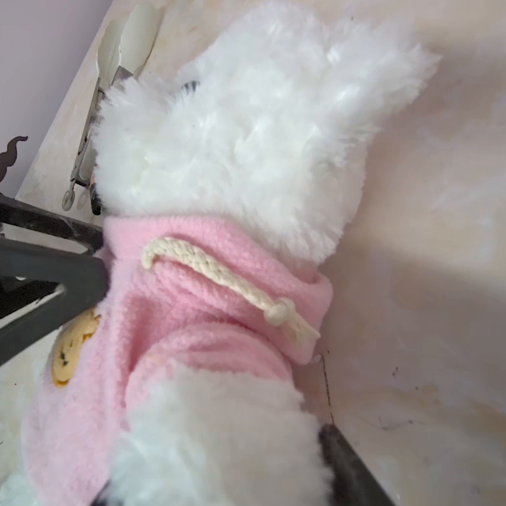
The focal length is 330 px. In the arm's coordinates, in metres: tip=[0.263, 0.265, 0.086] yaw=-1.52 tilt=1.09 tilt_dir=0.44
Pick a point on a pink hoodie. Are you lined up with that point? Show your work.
Pink hoodie: at (171, 319)
Where the gripper would land if it went straight down: (330, 443)
Error right in the picture ≈ -0.016 m
Error up in the picture ≈ 0.035 m
Picture right, in the arm's axes = (cos(yaw), sin(yaw)) = (cos(-1.52), sin(-1.52)) = (0.051, -0.999)
Picture up, in the arm's axes = (-sin(yaw), cos(yaw)) = (0.999, 0.051)
Move = error right × picture right + error up × picture up = -0.016 × (0.051, -0.999) + 0.035 × (0.999, 0.051) = (0.034, 0.018) m
Goal = tip + move = (0.263, 0.265) + (0.034, 0.018) = (0.297, 0.283) m
Distance to move = √(0.034² + 0.018²) = 0.038 m
Lined up (within 0.02 m)? 0.038 ≥ 0.02, so no
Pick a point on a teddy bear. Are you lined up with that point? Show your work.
Teddy bear: at (184, 136)
Where the gripper would land if it went straight down: (330, 443)
Error right in the picture ≈ -0.001 m
Error up in the picture ≈ 0.093 m
Picture right, in the arm's axes = (cos(yaw), sin(yaw)) = (cos(-1.52), sin(-1.52)) = (0.051, -0.999)
Picture up, in the arm's axes = (-sin(yaw), cos(yaw)) = (0.999, 0.051)
Move = error right × picture right + error up × picture up = -0.001 × (0.051, -0.999) + 0.093 × (0.999, 0.051) = (0.093, 0.006) m
Goal = tip + move = (0.263, 0.265) + (0.093, 0.006) = (0.356, 0.271) m
Distance to move = √(0.093² + 0.006²) = 0.093 m
Lined up (within 0.02 m)? 0.093 ≥ 0.02, so no
